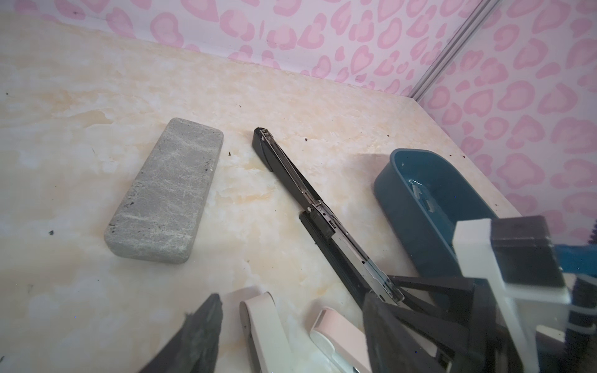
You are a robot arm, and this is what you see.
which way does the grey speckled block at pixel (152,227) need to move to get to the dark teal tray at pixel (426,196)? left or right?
right
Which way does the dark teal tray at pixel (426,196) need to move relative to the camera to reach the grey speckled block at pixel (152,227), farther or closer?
closer
